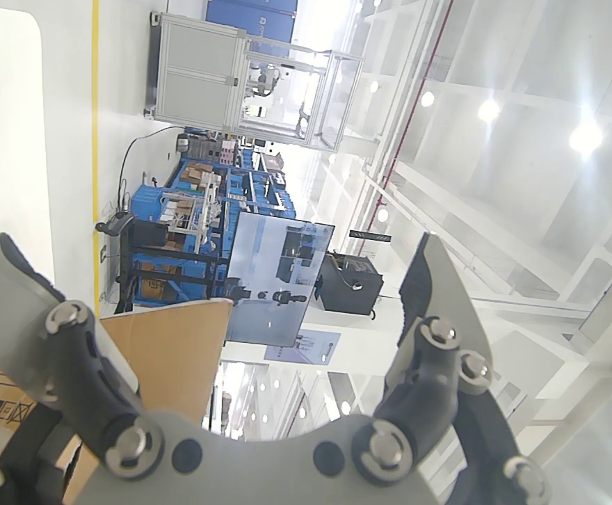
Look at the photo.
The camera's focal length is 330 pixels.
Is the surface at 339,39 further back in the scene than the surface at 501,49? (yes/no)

yes

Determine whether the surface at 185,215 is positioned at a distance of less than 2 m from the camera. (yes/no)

no

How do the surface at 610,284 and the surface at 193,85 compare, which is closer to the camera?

The surface at 193,85 is closest.

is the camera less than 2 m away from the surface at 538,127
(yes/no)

no

